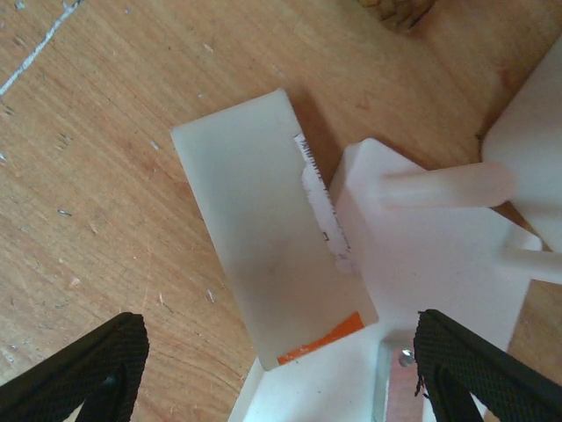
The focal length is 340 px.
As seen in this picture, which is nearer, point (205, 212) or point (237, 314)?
point (205, 212)

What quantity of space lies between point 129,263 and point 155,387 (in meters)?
0.054

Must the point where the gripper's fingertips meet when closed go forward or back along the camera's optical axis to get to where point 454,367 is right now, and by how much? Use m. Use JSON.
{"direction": "back", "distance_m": 0.021}

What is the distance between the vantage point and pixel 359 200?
15.1cm

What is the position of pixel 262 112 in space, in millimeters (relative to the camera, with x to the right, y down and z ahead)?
(-6, -37, 132)

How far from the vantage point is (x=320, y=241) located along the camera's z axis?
0.128m

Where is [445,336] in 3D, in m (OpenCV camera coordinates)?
(0.039, 0.029, 0.078)

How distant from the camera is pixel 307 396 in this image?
0.145m

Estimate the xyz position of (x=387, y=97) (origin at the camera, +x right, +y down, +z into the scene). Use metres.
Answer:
(0.056, -0.057, 0.173)

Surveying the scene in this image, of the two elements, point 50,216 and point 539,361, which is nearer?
point 50,216

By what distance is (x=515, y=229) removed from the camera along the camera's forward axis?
177 millimetres

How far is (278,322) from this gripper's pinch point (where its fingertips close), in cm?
3.0

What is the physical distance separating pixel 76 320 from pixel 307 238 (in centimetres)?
9.7

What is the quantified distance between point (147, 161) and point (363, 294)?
102mm

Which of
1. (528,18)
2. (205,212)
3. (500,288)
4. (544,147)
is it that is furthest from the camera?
(528,18)

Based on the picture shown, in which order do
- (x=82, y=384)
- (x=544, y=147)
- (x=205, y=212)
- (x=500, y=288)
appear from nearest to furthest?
(x=82, y=384) < (x=205, y=212) < (x=544, y=147) < (x=500, y=288)

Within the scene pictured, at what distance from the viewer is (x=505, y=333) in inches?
6.89

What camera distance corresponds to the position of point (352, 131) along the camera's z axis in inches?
6.59

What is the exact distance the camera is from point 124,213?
139 mm

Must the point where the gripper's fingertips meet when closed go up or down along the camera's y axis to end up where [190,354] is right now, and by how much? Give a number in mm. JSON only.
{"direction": "down", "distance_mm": 30}

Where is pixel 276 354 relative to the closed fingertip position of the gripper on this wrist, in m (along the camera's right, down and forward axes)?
(-0.002, 0.020, 0.028)

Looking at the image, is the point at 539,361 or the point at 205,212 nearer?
the point at 205,212

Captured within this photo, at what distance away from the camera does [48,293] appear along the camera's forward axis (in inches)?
5.17

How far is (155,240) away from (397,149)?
0.125 meters

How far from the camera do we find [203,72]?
148 millimetres

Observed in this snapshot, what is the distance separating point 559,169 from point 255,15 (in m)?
0.150
